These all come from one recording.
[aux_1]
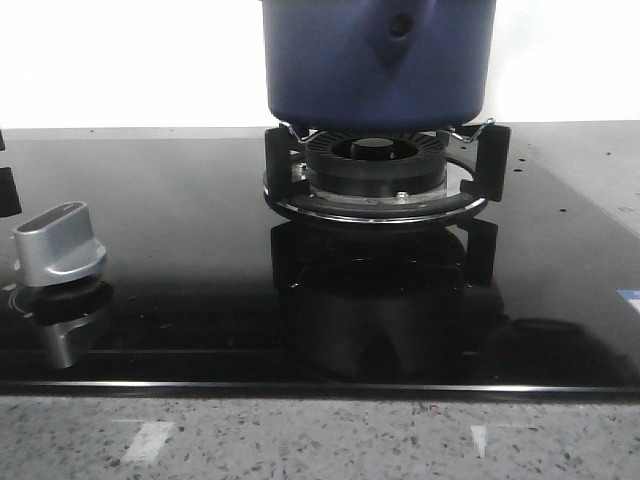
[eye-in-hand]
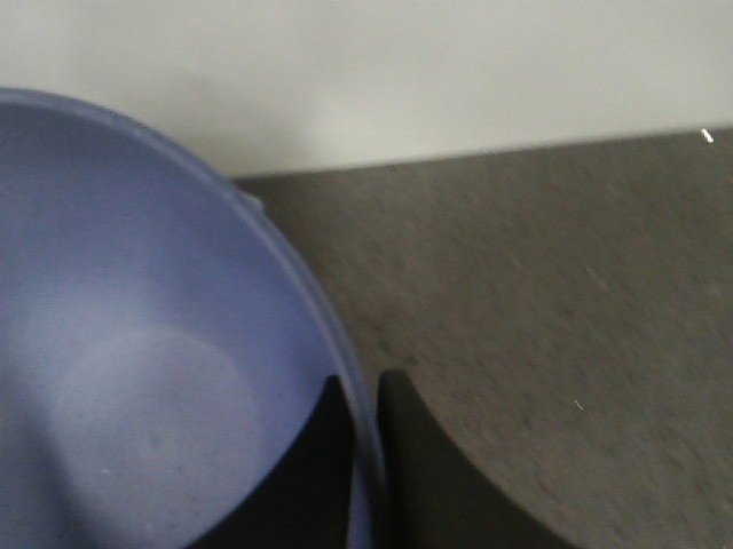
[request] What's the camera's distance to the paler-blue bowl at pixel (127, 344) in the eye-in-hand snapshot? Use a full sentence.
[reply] Looking through the camera, the paler-blue bowl at pixel (127, 344) in the eye-in-hand snapshot is about 16.5 centimeters away.
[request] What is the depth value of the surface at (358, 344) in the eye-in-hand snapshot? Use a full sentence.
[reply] The surface at (358, 344) in the eye-in-hand snapshot has a depth from the camera of 36.5 centimeters.
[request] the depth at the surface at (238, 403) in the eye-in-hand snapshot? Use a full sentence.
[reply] The range from the camera to the surface at (238, 403) in the eye-in-hand snapshot is 16.0 centimeters.
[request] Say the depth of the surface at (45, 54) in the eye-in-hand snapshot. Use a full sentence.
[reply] The distance from the camera to the surface at (45, 54) in the eye-in-hand snapshot is 34.6 centimeters.
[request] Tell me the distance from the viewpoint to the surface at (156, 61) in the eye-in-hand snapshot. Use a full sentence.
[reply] The distance between the lens and the surface at (156, 61) in the eye-in-hand snapshot is 35.4 centimeters.
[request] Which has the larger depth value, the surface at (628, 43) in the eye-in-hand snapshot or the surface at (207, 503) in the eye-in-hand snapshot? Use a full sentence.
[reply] Between the surface at (628, 43) in the eye-in-hand snapshot and the surface at (207, 503) in the eye-in-hand snapshot, the object deeper in the scene is the surface at (628, 43) in the eye-in-hand snapshot.
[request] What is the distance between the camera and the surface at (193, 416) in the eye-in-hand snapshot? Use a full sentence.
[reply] By my estimate, the surface at (193, 416) in the eye-in-hand snapshot is 16.0 centimeters from the camera.
